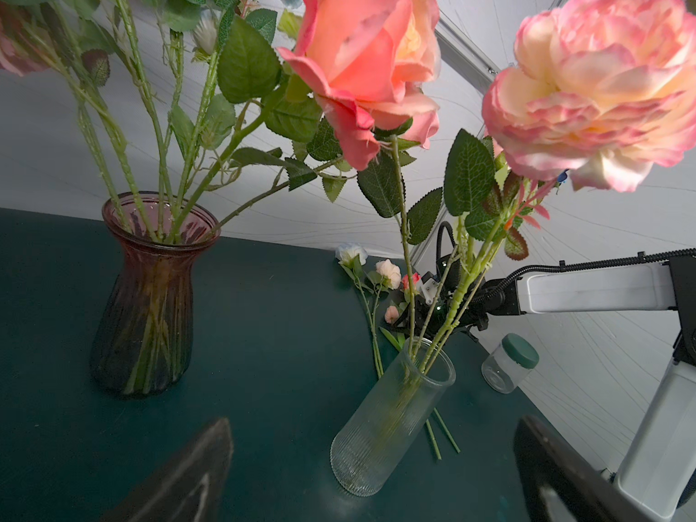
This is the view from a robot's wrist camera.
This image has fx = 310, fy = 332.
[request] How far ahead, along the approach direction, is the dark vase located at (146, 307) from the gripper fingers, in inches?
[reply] 8.2 inches
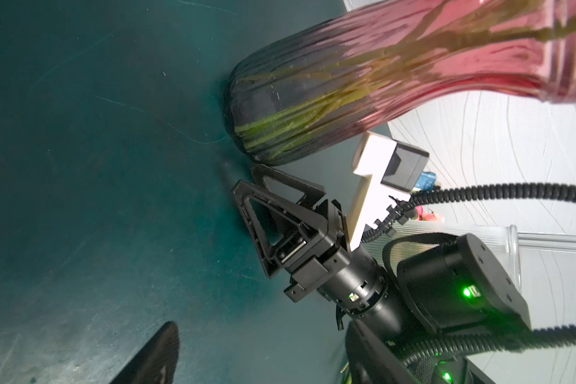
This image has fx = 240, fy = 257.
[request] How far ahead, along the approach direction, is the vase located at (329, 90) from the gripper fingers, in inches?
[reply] 5.0 inches
